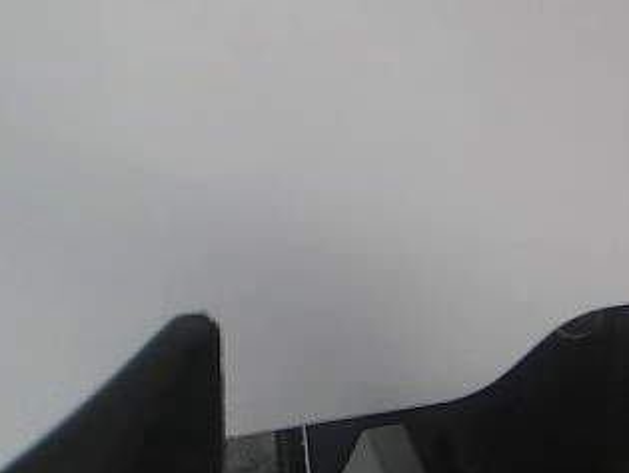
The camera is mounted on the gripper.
lens-to-spot at pixel (236, 98) distance (millimetres): 342
distance from the spot at pixel (184, 306) to the spot at pixel (446, 208) (millimetres): 97
3D distance between the spot at pixel (236, 98) and the spot at pixel (594, 106) (millimetres): 129
